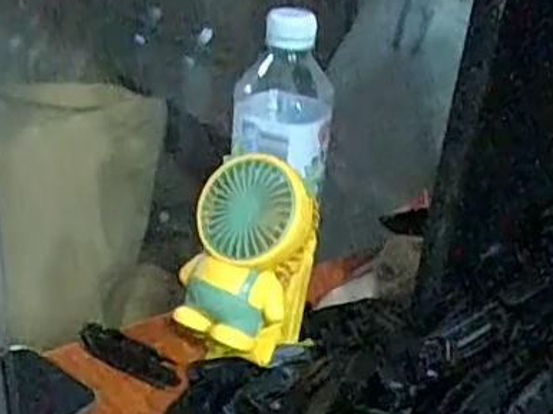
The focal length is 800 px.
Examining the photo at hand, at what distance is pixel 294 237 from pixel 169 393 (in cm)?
13.5

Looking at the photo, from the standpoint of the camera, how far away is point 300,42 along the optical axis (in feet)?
1.765

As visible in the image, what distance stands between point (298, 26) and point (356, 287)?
7.41 inches

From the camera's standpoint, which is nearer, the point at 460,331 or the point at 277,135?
the point at 460,331

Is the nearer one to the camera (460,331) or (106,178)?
(460,331)

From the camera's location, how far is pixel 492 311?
460mm

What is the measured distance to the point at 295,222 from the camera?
0.445 metres

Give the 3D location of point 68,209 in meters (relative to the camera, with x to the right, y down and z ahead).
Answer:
(-0.194, 0.003, 0.740)

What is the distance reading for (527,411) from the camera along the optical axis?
0.402 metres

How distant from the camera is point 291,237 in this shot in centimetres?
45.0

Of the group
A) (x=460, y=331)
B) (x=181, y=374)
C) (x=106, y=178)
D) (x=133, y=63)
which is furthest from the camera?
(x=106, y=178)

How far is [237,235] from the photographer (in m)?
0.459

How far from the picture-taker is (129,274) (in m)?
0.917

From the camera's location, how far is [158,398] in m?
0.494

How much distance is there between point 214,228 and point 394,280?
0.554 ft

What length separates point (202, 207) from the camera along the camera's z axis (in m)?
0.468

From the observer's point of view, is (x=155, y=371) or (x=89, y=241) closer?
(x=155, y=371)

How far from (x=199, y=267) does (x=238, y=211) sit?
0.130 feet

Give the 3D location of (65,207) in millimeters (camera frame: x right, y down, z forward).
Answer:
(-194, 0, 731)

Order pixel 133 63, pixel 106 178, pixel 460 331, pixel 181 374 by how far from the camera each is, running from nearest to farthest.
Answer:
pixel 460 331
pixel 181 374
pixel 133 63
pixel 106 178

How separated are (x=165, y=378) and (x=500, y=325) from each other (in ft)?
0.682

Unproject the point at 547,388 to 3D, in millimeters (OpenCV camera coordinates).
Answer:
(140, 94, 414)

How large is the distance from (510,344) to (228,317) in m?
0.155
